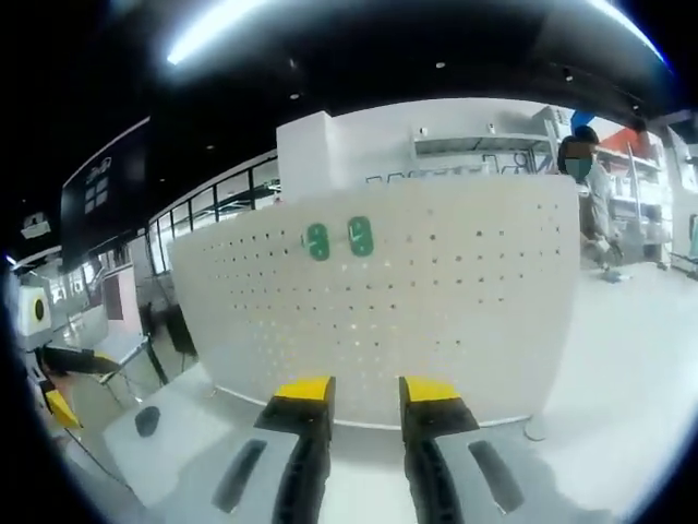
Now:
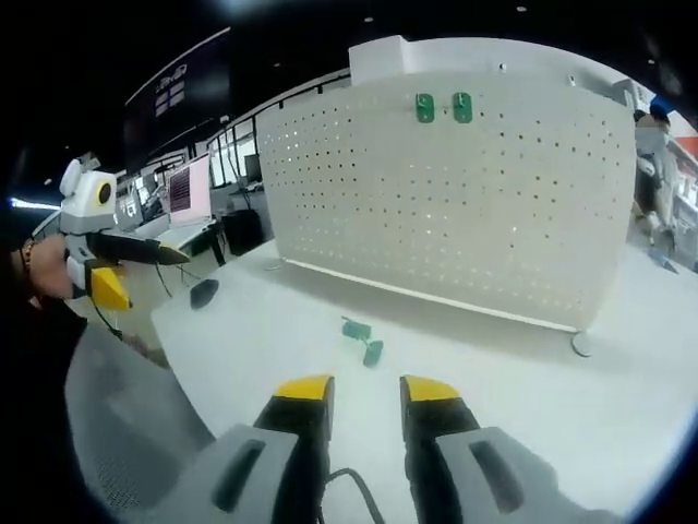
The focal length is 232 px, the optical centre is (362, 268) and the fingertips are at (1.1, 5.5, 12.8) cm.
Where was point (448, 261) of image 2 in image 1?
[385, 371]
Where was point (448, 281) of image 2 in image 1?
[389, 391]
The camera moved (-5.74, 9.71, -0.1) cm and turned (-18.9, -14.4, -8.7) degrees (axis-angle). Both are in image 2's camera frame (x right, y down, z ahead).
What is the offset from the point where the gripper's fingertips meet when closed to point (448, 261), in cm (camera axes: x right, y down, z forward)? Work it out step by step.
Match in image 1: (385, 371)
Lens distortion: too large to triangulate
Depth by eye ≈ 34.5 cm
Right of the camera ≈ 13.4 cm
Down from the camera ≈ -1.1 cm
From the fingertips = (right, down, depth) − fingertips = (13.4, -1.1, 34.5) − (1.1, 5.5, 12.8) = (12.3, -6.6, 21.7) cm
Would the fingertips close on that exact spot? no
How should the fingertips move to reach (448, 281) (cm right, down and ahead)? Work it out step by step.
Match in image 1: (389, 391)
Lens distortion: too large to triangulate
Depth by eye ≈ 36.0 cm
Right of the camera ≈ 14.0 cm
Down from the camera ≈ 2.1 cm
From the fingertips = (right, down, depth) − fingertips = (14.0, 2.1, 36.0) − (1.1, 5.5, 12.8) = (12.9, -3.4, 23.2) cm
Would the fingertips close on that exact spot? no
